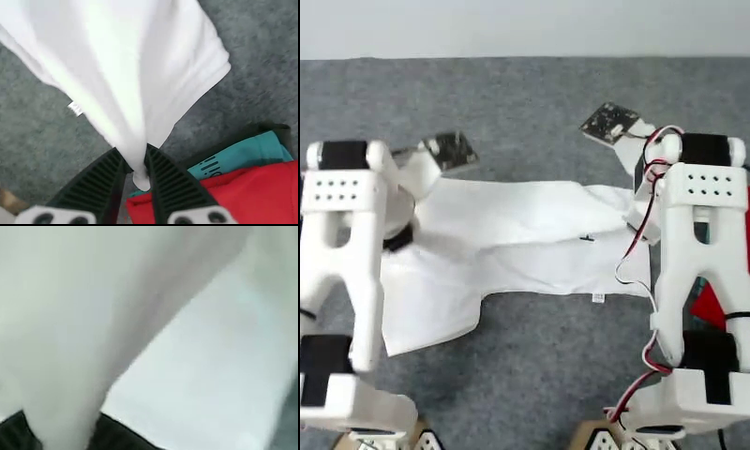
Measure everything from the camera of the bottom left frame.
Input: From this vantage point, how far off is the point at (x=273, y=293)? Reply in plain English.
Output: I'd say 18.8 cm.
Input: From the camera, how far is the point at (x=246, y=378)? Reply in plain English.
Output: About 19.9 cm.
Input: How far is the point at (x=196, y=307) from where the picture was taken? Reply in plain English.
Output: Depth: 18.6 cm.
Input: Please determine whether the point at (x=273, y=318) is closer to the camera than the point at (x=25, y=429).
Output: nope
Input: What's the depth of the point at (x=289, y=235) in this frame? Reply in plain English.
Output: About 18.1 cm from the camera.
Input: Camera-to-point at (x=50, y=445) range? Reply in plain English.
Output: I'd estimate 11.9 cm.
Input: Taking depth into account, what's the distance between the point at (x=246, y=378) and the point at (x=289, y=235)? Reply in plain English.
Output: It comes to 5.5 cm.
